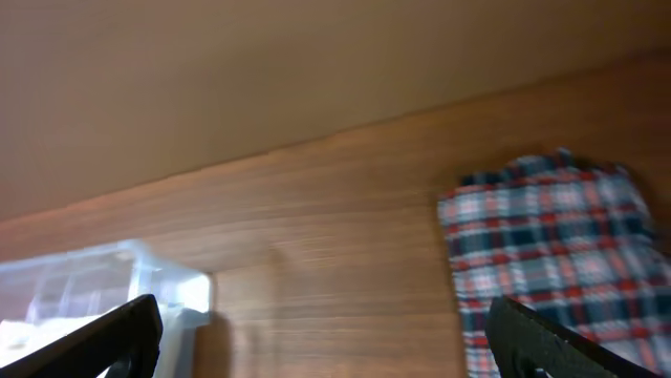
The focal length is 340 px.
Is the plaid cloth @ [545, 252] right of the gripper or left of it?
right
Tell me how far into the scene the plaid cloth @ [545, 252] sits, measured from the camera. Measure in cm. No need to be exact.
approximately 30 cm
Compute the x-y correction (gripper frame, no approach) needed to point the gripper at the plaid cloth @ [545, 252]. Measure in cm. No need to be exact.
right: 19 cm / down: 11 cm
